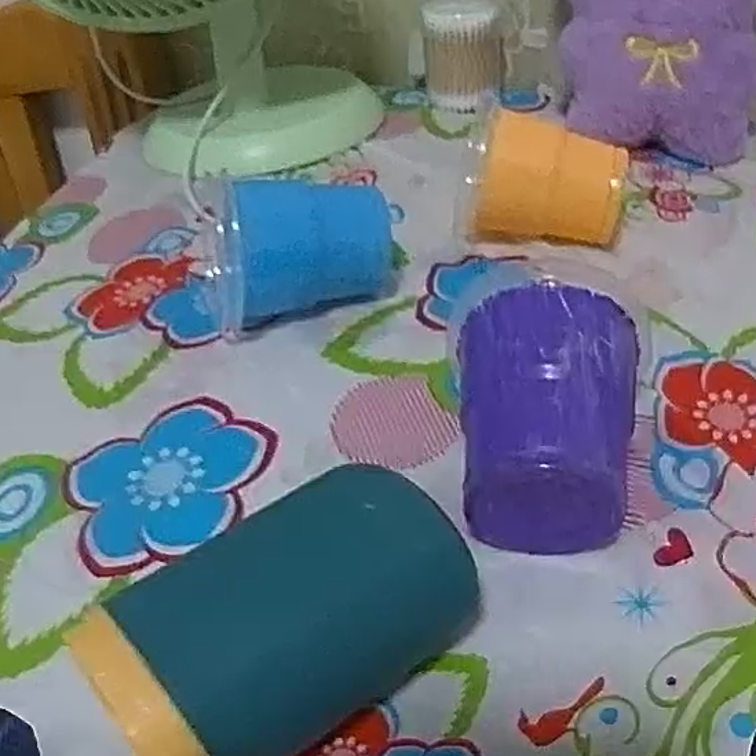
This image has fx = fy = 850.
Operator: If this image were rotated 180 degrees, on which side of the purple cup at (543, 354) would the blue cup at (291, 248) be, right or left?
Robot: Right.
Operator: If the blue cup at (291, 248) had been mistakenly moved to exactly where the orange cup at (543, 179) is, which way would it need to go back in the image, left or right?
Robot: Left.
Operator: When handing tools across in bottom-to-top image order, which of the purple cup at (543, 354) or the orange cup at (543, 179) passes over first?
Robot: The purple cup.
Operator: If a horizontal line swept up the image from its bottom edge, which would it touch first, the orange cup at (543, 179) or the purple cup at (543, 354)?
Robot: The purple cup.
